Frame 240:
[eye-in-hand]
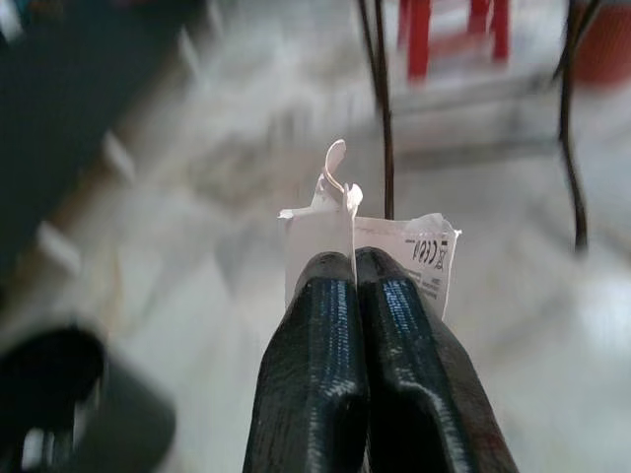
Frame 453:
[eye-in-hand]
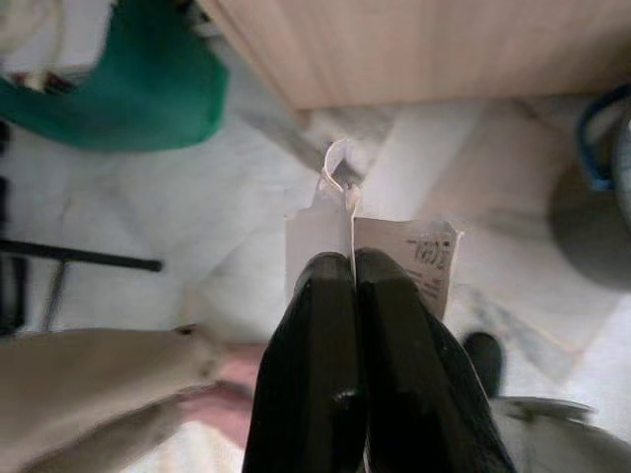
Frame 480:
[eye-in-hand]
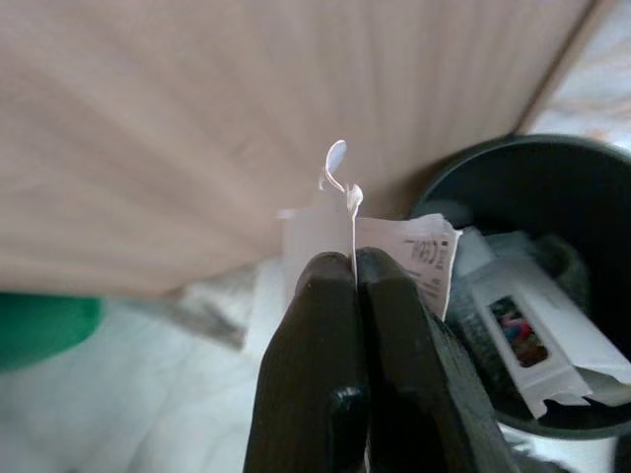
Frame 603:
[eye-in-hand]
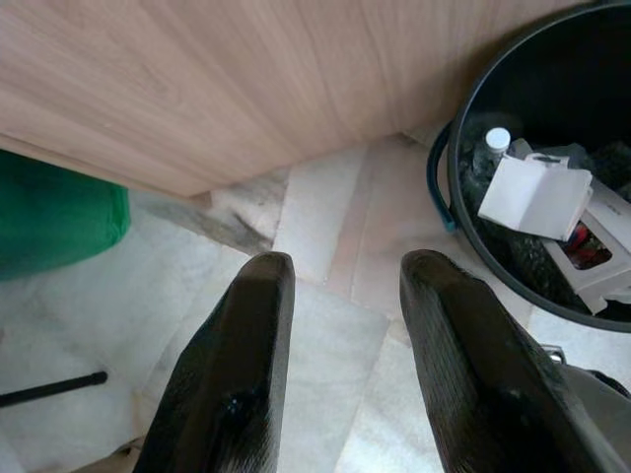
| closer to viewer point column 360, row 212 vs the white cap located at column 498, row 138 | the white cap located at column 498, row 138 |
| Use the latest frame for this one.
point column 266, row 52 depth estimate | 32.5 centimetres |
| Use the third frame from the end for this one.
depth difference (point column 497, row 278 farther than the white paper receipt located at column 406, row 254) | 51.4 centimetres |
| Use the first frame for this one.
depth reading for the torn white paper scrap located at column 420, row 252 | 11.5 centimetres |
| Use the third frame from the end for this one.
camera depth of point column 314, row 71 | 54.5 centimetres |
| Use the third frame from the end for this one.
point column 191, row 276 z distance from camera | 82.0 centimetres |
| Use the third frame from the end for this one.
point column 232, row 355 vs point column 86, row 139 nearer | point column 232, row 355 |
